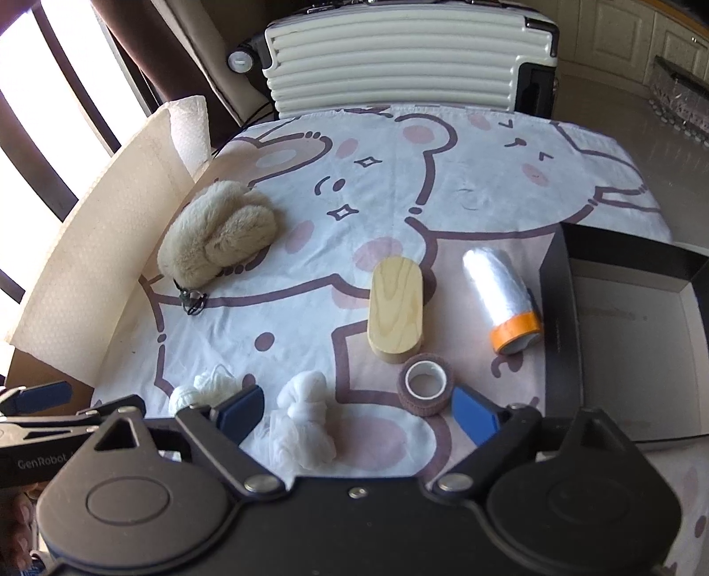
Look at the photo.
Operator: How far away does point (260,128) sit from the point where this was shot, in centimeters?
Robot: About 52.7 cm.
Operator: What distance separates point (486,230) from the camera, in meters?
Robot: About 0.325 m.
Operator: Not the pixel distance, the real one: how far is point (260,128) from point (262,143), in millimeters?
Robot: About 64 mm.
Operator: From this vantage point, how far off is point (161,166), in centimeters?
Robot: About 39.7 cm.
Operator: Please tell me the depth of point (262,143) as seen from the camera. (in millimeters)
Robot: About 497 mm.
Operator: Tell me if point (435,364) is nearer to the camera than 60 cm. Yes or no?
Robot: Yes.
